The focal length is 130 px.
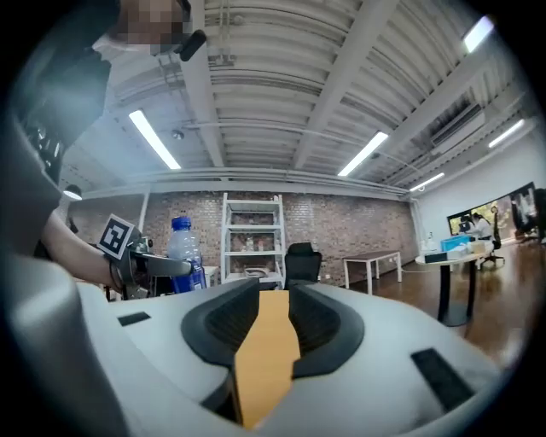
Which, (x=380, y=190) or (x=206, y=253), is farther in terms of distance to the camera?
(x=380, y=190)

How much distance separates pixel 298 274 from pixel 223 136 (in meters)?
2.474

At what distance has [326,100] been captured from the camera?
1.209 meters

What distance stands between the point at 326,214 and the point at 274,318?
2843 millimetres

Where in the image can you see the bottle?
(182, 254)

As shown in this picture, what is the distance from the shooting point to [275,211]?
2.743m

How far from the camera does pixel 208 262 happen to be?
7.665ft

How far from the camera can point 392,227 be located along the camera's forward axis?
3.282 m

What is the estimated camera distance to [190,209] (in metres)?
2.562

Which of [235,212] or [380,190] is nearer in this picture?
[235,212]

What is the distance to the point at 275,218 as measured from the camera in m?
2.693

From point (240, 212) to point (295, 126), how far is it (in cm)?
195.3

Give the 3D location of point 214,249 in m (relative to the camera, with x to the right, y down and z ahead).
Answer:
(-1.201, 0.683, 2.426)

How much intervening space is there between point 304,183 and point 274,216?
118.1cm

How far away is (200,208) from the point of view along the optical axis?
260.4 centimetres

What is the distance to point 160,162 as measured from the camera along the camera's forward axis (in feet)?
7.578

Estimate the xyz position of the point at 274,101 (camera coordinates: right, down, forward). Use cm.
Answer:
(0.0, -157.5, 143.5)

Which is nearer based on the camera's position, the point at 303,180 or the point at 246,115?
the point at 246,115
